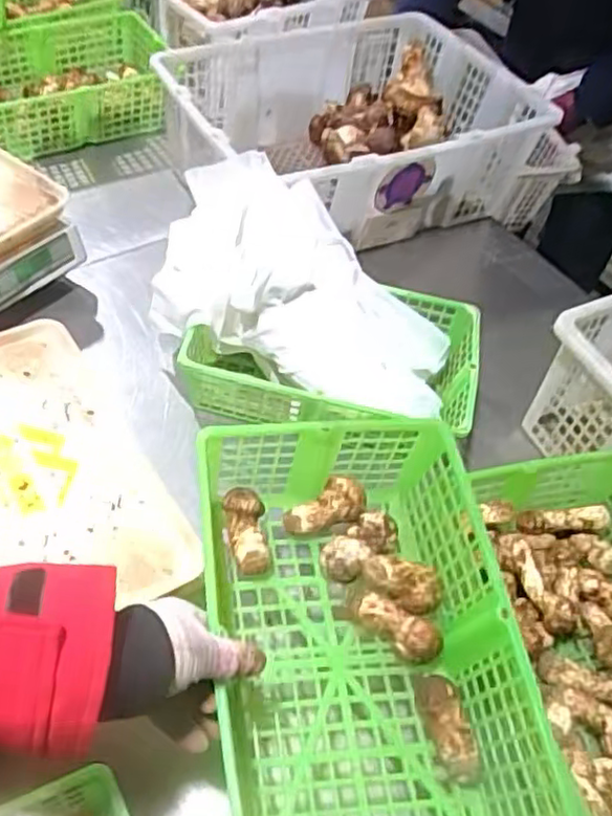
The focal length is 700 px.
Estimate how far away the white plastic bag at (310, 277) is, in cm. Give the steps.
Endpoints: (168, 233), (448, 340)
Physical span ~ 34.0 cm
Span in pixels = sqrt((448 - 168)**2 + (340 - 233)**2) = 300 px
Distance = focal length * physical span / span in pixels = 700 * 34.0 / 300 = 79.3 cm
